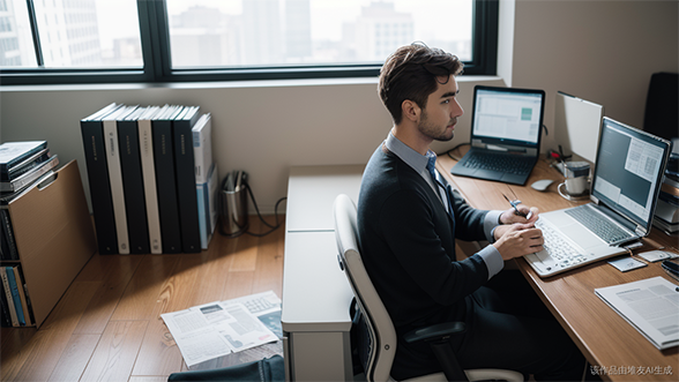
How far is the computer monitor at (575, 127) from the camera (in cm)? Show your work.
Edges: (557, 91), (593, 163)
True span ~ 34.1 cm
Apparent span = sqrt((593 - 557)**2 + (163 - 91)**2) = 80 px
Focal length ~ 530 px
Distance = focal length * true span / apparent span = 530 * 34.1 / 80 = 225.9 cm
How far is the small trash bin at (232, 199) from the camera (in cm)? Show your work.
Edges: (233, 170), (234, 236)
True span ~ 35.6 cm
Apparent span = sqrt((234 - 233)**2 + (236 - 170)**2) = 66 px
Distance = focal length * true span / apparent span = 530 * 35.6 / 66 = 285.9 cm
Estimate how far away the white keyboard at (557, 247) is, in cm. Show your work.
Edges: (537, 221), (589, 261)
True span ~ 19.4 cm
Apparent span = sqrt((589 - 537)**2 + (261 - 221)**2) = 66 px
Distance = focal length * true span / apparent span = 530 * 19.4 / 66 = 155.8 cm
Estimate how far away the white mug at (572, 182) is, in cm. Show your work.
Edges: (574, 161), (574, 200)
True span ~ 14.8 cm
Apparent span = 200 - 161 = 39 px
Distance = focal length * true span / apparent span = 530 * 14.8 / 39 = 201.1 cm
